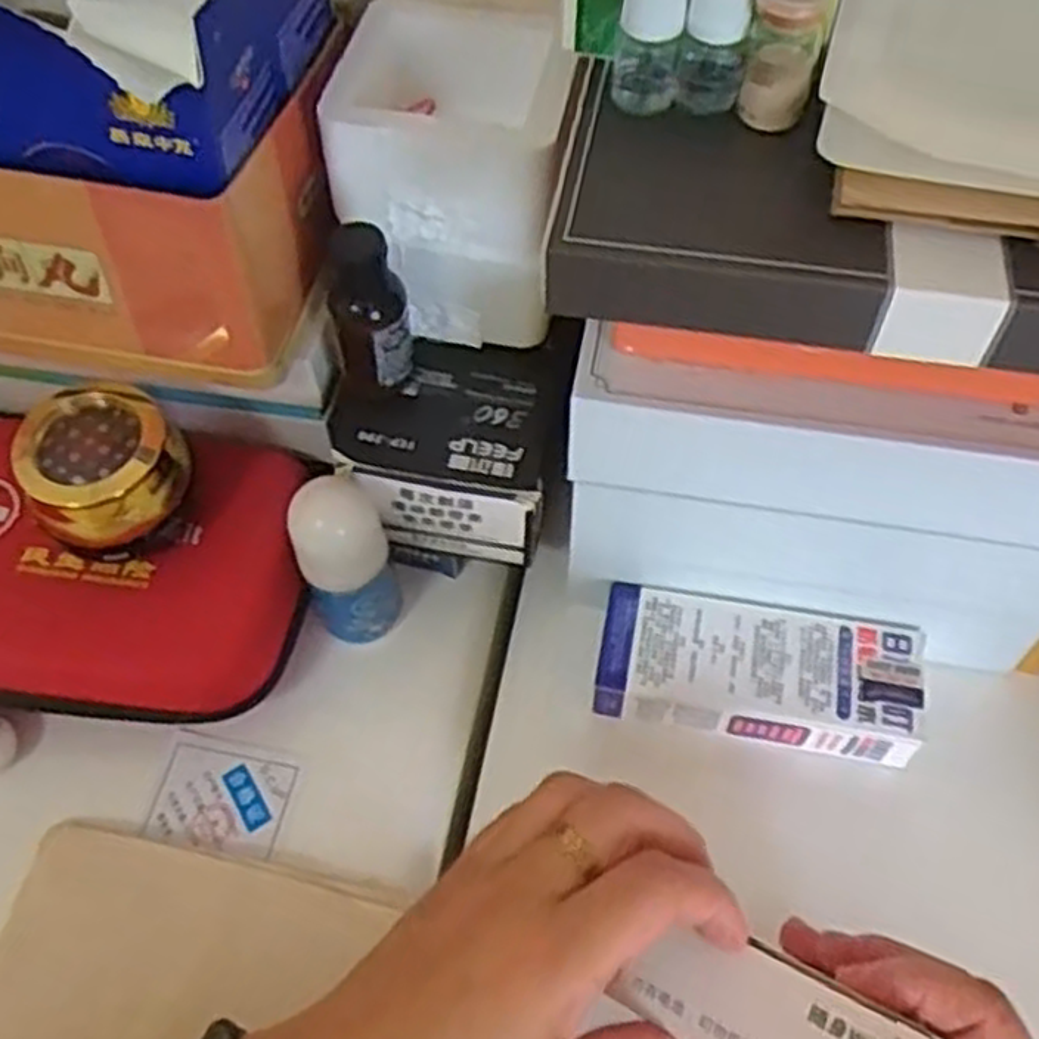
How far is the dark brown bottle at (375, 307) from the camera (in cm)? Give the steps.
Edges: (354, 221), (382, 391)
Actual span: about 6.9 cm
Apparent span = sqrt((382 - 354)^2 + (391 - 221)^2) = 172 px
Focal length: about 1020 px
Distance = focal length * actual span / apparent span = 1020 * 6.9 / 172 = 40.9 cm
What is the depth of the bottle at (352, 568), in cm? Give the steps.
Edges: (316, 476), (373, 641)
Actual span: about 7.5 cm
Apparent span = sqrt((373 - 316)^2 + (641 - 476)^2) = 175 px
Distance = focal length * actual span / apparent span = 1020 * 7.5 / 175 = 43.7 cm
